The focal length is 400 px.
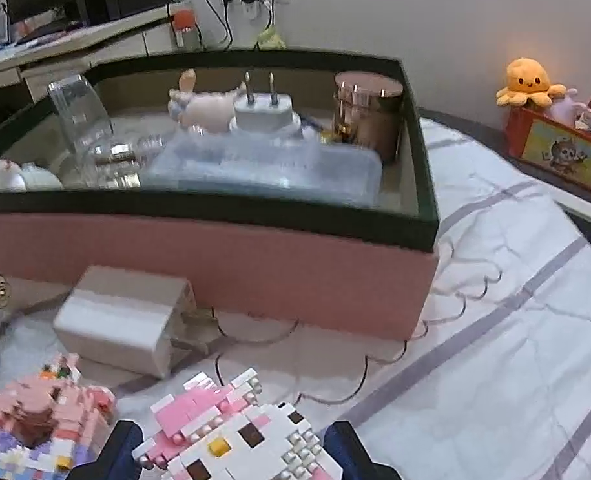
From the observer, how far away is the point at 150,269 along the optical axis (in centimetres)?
15.8

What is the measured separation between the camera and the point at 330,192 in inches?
5.29

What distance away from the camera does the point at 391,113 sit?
23.9 centimetres

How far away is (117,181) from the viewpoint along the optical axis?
0.24 meters

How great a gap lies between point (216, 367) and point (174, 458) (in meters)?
0.06

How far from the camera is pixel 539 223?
8.90 inches

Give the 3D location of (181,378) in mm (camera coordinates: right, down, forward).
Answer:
(-43, 52, 141)

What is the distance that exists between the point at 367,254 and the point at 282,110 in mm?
95

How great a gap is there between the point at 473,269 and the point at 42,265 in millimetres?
217

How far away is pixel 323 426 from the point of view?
127 millimetres

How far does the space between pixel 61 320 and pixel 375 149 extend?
20.6cm

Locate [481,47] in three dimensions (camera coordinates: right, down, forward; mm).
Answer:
(584, -620, 1038)

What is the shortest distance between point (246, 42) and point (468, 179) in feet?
4.11

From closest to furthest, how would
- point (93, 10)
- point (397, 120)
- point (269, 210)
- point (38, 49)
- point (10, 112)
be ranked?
1. point (269, 210)
2. point (397, 120)
3. point (38, 49)
4. point (93, 10)
5. point (10, 112)

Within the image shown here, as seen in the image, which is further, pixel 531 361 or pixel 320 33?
pixel 320 33

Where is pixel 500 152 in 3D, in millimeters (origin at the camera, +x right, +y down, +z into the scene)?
(587, -275, 1020)

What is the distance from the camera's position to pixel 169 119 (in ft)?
1.07

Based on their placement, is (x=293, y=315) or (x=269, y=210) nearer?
(x=269, y=210)

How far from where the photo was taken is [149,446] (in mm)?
86

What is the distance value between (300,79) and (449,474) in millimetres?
302

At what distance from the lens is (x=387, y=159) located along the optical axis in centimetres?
25.7

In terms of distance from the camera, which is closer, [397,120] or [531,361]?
[531,361]

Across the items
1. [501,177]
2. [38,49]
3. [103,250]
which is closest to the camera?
[103,250]
